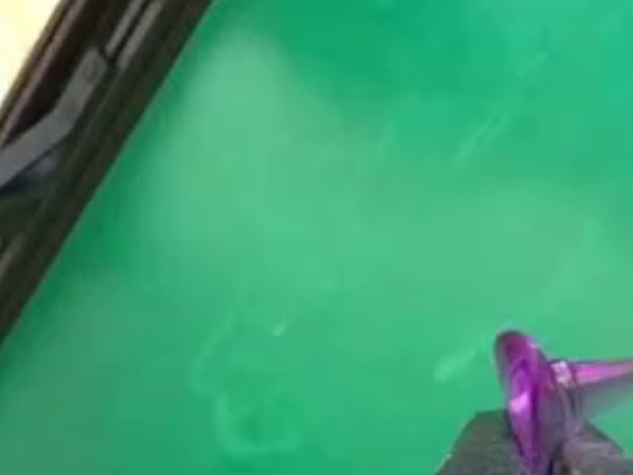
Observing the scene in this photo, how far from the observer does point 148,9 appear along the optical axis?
1.242ft

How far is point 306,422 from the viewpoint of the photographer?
289 millimetres

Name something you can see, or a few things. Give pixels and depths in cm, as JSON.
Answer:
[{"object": "purple trinket", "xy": [559, 385], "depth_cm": 9.3}]

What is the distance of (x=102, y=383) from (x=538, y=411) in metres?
0.306

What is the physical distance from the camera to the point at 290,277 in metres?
0.309

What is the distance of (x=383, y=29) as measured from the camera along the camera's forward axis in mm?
305

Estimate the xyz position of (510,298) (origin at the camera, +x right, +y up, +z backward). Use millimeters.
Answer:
(57, -18, -244)

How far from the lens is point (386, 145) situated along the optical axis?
11.49 inches

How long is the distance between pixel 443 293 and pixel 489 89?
6.6 cm

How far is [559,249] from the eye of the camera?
237 mm

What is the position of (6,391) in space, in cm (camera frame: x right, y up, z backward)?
(-14.3, -7.3, -42.3)

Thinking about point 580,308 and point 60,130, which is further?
point 60,130

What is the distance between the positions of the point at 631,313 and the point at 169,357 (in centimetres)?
19.3

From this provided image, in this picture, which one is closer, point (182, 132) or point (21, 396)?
point (182, 132)

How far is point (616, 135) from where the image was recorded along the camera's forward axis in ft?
0.763

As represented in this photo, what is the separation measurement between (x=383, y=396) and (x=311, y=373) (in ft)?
0.109

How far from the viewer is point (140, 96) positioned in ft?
1.282

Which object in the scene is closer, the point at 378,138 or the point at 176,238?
the point at 378,138
